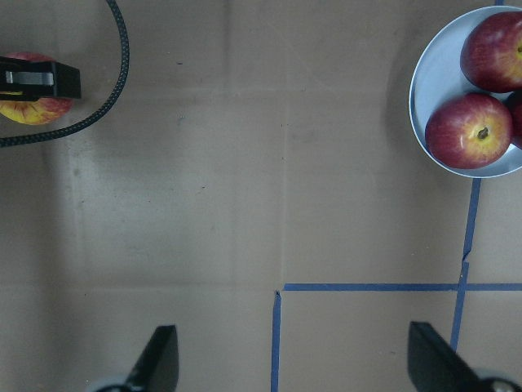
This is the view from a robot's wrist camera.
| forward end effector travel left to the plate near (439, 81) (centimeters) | 28.3 |
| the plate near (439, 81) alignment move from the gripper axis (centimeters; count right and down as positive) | (18.3, -15.9) |
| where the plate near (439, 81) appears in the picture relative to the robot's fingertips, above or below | above |
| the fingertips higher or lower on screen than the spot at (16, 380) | higher |
